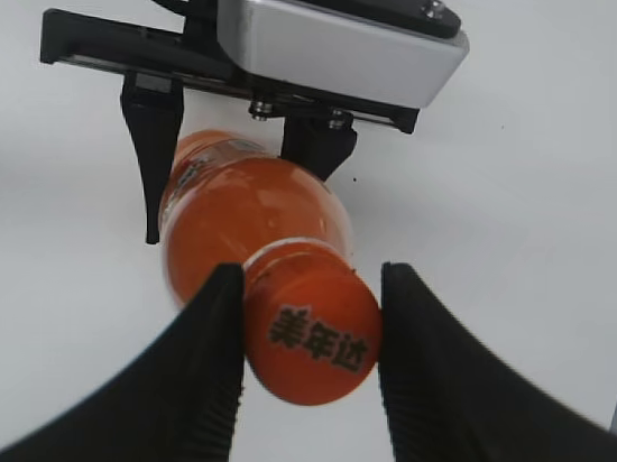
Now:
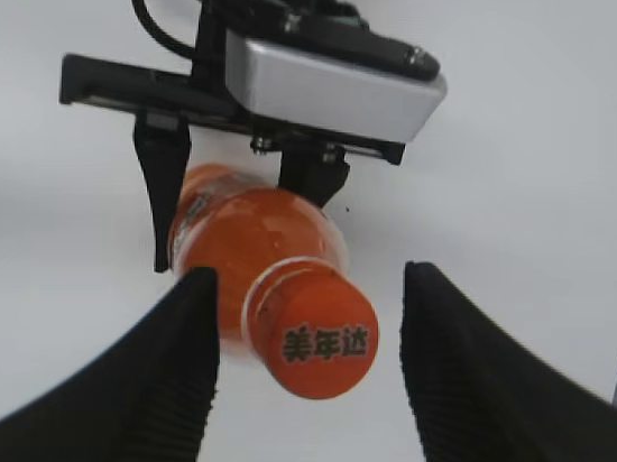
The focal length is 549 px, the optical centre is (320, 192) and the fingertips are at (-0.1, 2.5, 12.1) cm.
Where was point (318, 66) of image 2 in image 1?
[321, 19]
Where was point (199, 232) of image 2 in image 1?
[186, 204]
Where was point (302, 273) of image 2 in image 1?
[298, 257]
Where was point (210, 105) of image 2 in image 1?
[204, 66]
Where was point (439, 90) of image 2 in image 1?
[460, 47]
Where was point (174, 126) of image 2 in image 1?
[166, 88]
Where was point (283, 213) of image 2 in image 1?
[281, 186]
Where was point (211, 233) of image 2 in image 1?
[200, 206]
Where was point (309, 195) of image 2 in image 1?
[311, 166]
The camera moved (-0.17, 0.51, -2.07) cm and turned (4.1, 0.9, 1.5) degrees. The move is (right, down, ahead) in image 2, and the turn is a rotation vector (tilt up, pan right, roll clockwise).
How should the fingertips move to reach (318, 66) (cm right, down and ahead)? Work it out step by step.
Same point in image 1: (321, 19)
Lens distortion: small
Without the rotation = (321, 19) rotated by (-4.1, -0.9, -1.5) degrees = (309, 61)
Shift in x = 309 - 318 = -9 px, too small to triangulate
Depth ~ 17.2 cm
Right of the camera = (x - centre x) * depth / focal length = (318 - 320) * 17.2 / 549 = -0.1 cm
Down from the camera = (y - centre y) * depth / focal length = (66 - 192) * 17.2 / 549 = -3.9 cm
From the fingertips = (right, down, depth) - fingertips = (-0.1, -3.9, 17.2) - (-0.1, 2.5, 12.1) = (0.0, -6.4, 5.1) cm
Is that point where the fingertips would close? no
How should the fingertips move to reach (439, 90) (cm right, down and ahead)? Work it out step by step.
Same point in image 1: (460, 47)
Lens distortion: small
Without the rotation = (460, 47) rotated by (-4.1, -0.9, -1.5) degrees = (445, 85)
Shift in x = 445 - 439 = 6 px, too small to triangulate
Depth ~ 18.8 cm
Right of the camera = (x - centre x) * depth / focal length = (439 - 320) * 18.8 / 549 = 4.1 cm
Down from the camera = (y - centre y) * depth / focal length = (90 - 192) * 18.8 / 549 = -3.5 cm
From the fingertips = (right, down, depth) - fingertips = (4.1, -3.5, 18.8) - (-0.1, 2.5, 12.1) = (4.2, -6.0, 6.7) cm
Is that point where the fingertips would close? no
